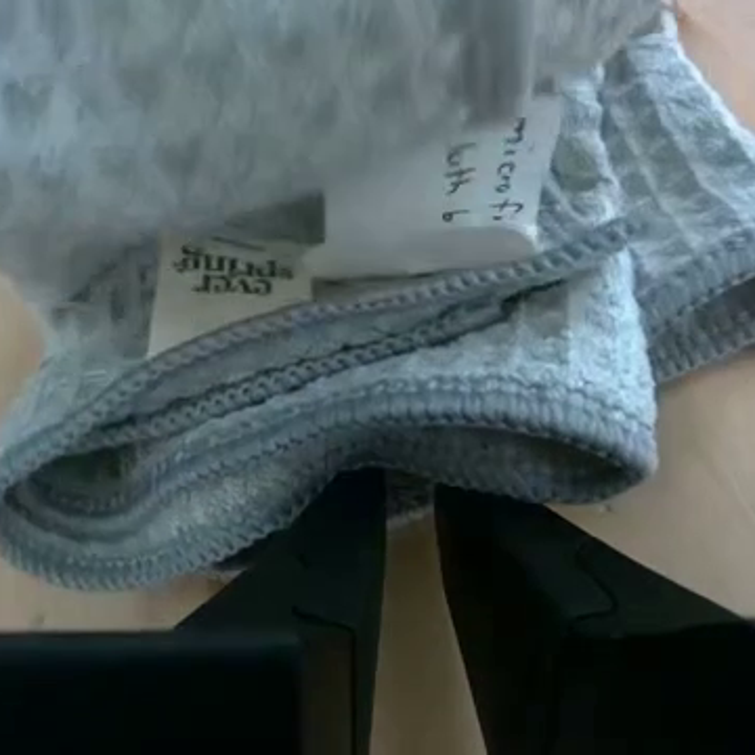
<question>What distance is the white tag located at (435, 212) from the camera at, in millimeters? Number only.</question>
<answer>78</answer>
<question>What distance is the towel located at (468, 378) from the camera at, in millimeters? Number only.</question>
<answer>78</answer>
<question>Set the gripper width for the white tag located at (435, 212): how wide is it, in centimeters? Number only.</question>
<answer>1.5</answer>
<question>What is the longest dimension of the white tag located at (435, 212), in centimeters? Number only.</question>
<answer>3.0</answer>
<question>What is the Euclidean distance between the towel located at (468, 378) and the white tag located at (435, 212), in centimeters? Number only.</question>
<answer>1.9</answer>
